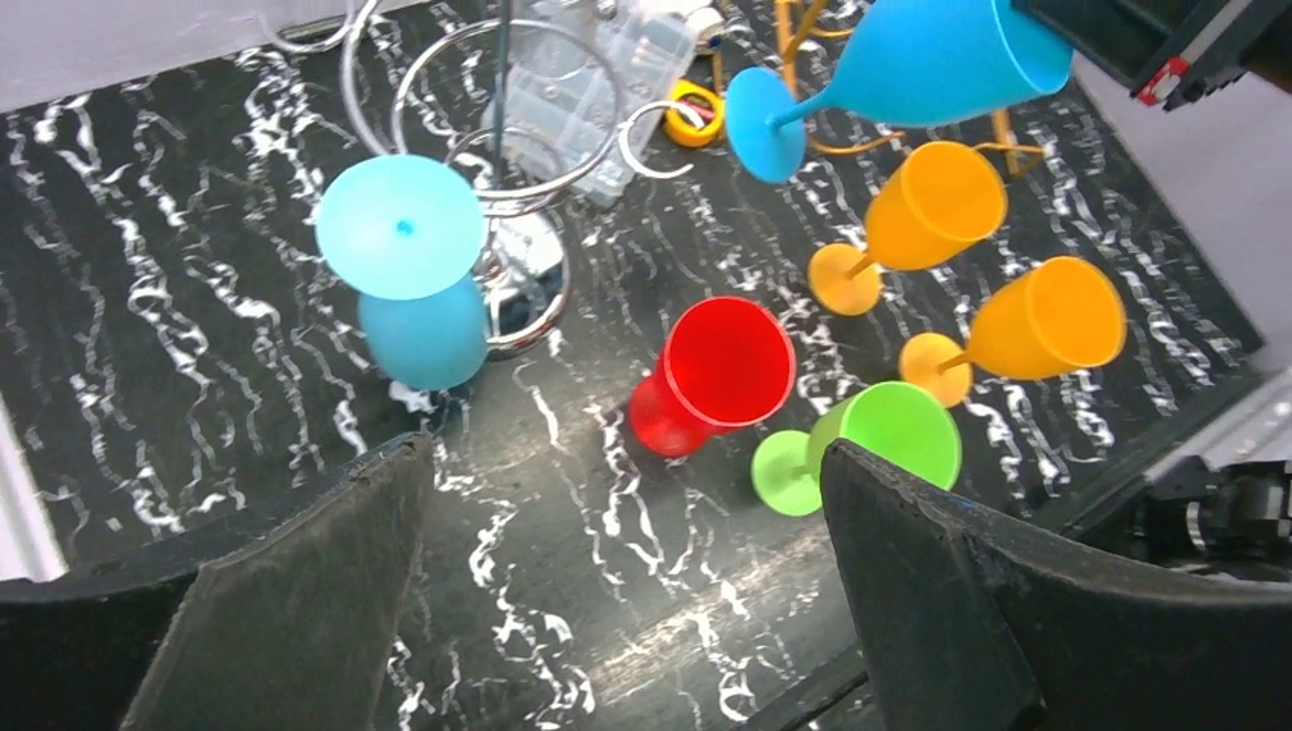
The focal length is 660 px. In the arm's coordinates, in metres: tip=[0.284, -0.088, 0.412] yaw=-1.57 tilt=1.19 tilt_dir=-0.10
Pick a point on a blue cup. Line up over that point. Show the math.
Blue cup: pixel (428, 331)
Going straight down, the gripper lands at: (513, 542)
Error right in the picture ~ -0.065 m
Error up in the picture ~ 0.110 m
Picture right, in the arm's axes = (cos(yaw), sin(yaw)) = (cos(-1.57), sin(-1.57)) = (0.001, -1.000)
Picture up, in the arm's axes = (-sin(yaw), cos(yaw)) = (1.000, 0.001)
Move = error right * picture right + error up * picture up = -0.065 * (0.001, -1.000) + 0.110 * (1.000, 0.001) = (0.110, 0.065) m
Target = tip + move = (0.284, -0.088) + (0.110, 0.065) = (0.394, -0.023) m
Length of the move = sqrt(0.110**2 + 0.065**2) = 0.128 m
Lined up already (within 0.02 m)? 0.128 >= 0.02, so no
